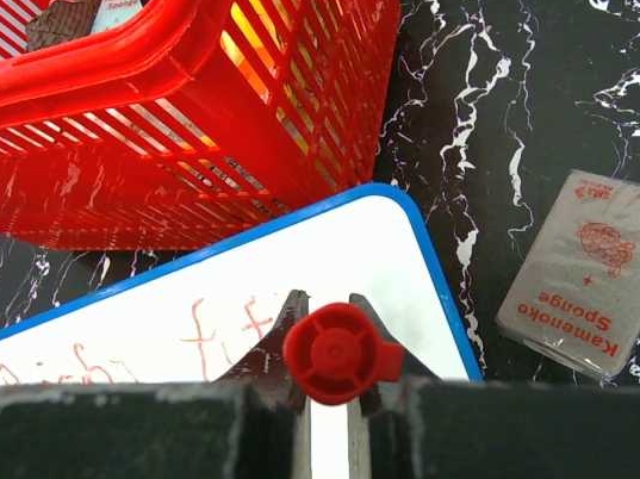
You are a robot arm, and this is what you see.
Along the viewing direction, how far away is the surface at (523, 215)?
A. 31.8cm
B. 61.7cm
A
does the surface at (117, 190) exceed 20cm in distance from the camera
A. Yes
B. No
A
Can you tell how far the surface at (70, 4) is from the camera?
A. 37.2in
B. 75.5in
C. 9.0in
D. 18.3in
D
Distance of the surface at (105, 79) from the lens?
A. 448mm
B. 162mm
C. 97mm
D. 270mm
B
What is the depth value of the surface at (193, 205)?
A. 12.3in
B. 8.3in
A
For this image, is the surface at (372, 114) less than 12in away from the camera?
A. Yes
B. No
B
